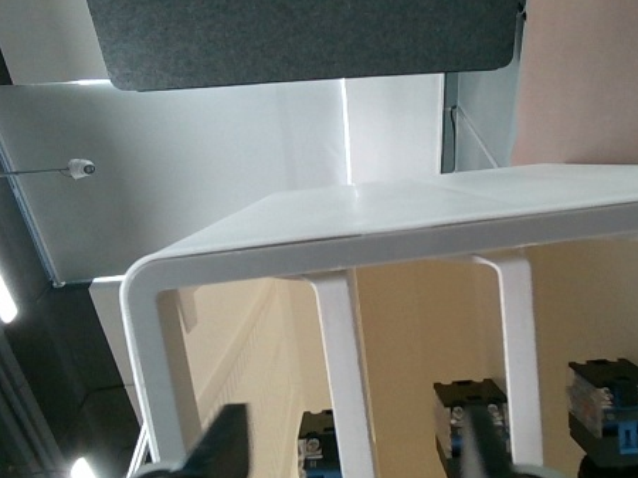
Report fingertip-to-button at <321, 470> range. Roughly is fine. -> Approx. 89 mm.
